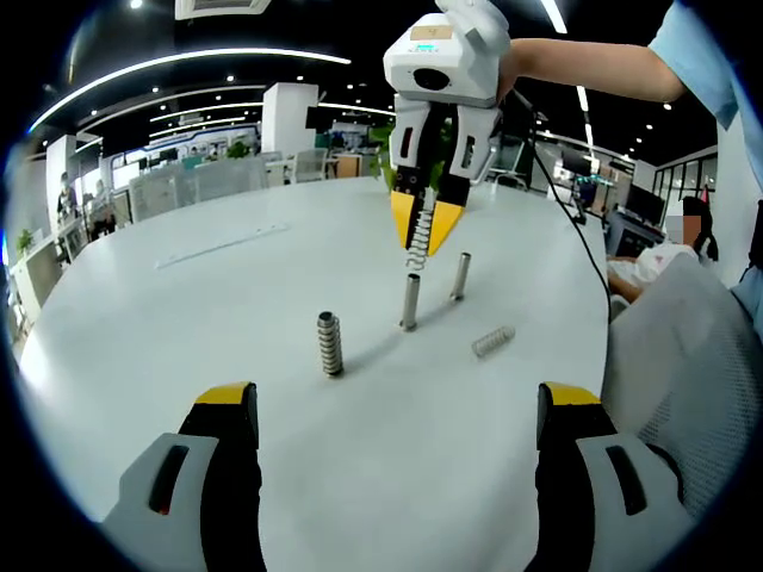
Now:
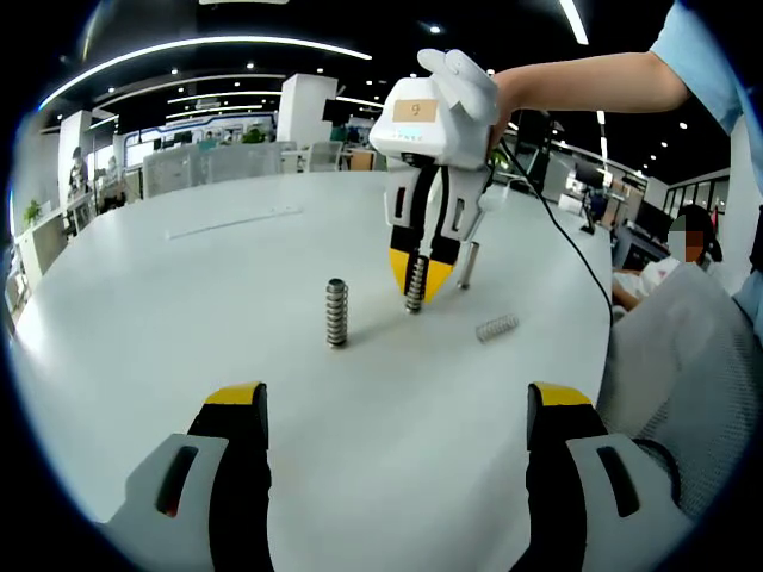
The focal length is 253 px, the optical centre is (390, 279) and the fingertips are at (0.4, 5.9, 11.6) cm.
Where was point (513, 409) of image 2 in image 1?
[513, 420]
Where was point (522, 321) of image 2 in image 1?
[519, 328]
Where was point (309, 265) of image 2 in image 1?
[301, 287]
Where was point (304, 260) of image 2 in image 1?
[296, 282]
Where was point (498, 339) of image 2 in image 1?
[496, 351]
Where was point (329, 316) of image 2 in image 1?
[323, 349]
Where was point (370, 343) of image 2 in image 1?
[366, 370]
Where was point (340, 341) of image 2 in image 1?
[336, 371]
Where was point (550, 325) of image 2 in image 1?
[547, 329]
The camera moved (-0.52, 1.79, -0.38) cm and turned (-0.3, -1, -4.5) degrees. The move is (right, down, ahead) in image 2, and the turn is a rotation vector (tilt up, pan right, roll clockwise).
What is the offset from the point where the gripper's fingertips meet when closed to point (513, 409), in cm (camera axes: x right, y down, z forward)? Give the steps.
Match in image 1: (513, 420)
Lens distortion: too large to triangulate
Depth by eye ≈ 15.5 cm
Right of the camera ≈ 9.2 cm
Down from the camera ≈ 9.8 cm
Offset = (right, down, depth) − fingertips = (9.2, 9.8, 15.5) − (0.4, 5.9, 11.6) = (8.8, 3.9, 3.9) cm
Would closing now pinch that exact spot? no
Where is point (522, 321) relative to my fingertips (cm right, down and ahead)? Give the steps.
Match in image 1: (519, 328)
Lens distortion: too large to triangulate
Depth by eye ≈ 25.7 cm
Right of the camera ≈ 15.0 cm
Down from the camera ≈ 4.8 cm
Offset = (right, down, depth) − fingertips = (15.0, 4.8, 25.7) − (0.4, 5.9, 11.6) = (14.6, -1.1, 14.1) cm
Would closing now pinch that exact spot? no
